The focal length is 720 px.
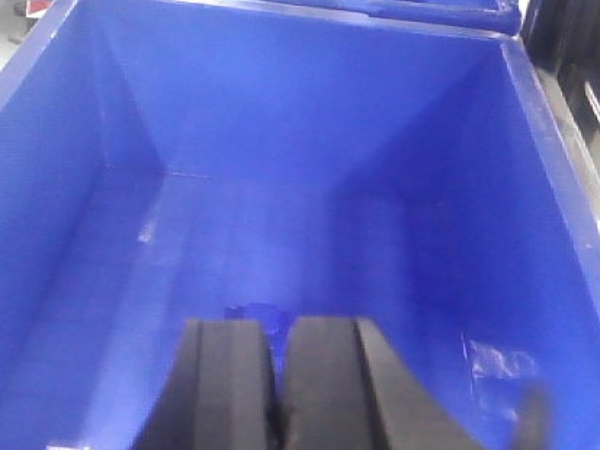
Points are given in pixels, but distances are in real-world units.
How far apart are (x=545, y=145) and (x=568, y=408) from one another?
16.1 centimetres

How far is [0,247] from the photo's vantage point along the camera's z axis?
0.434 meters

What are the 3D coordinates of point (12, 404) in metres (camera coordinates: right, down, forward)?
(-0.180, 0.112, 0.455)

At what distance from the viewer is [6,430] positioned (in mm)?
443

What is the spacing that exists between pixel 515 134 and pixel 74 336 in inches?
13.04

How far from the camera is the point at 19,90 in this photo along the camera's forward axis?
43.5 cm

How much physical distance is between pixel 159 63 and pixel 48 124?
0.406 ft

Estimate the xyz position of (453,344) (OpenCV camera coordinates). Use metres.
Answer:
(0.111, 0.086, 0.532)

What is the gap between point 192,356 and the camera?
10.2cm

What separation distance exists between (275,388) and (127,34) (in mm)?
514

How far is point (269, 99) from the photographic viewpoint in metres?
0.594

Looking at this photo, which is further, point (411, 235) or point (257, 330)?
point (411, 235)

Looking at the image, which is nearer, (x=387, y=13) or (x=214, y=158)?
(x=387, y=13)

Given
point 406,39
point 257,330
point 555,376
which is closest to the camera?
point 257,330

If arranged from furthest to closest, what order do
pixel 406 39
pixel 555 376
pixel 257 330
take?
pixel 406 39, pixel 555 376, pixel 257 330

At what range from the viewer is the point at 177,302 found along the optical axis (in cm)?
53.5

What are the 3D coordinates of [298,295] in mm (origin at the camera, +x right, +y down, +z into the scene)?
(-1, 54, 554)

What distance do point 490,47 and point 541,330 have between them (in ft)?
0.800

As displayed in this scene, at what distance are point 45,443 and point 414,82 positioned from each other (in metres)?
0.375

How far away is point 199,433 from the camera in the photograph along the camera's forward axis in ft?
0.283

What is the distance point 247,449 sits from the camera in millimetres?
84

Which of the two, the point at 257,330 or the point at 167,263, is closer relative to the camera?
the point at 257,330

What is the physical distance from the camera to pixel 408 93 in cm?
58.3
